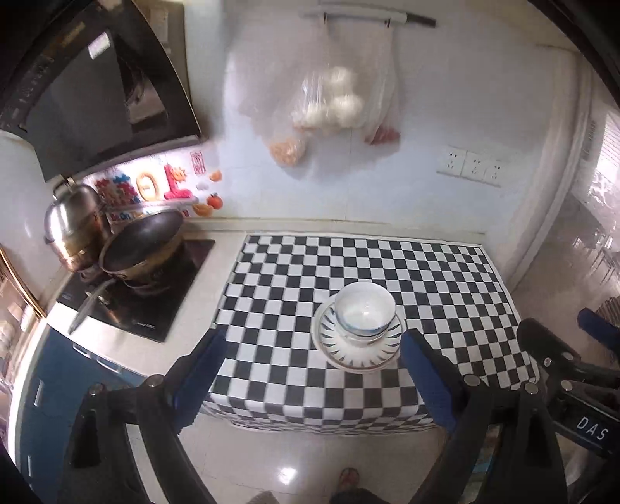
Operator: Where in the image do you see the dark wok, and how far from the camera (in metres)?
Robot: [142, 242], 0.593 m
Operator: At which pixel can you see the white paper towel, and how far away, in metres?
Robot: not in the image
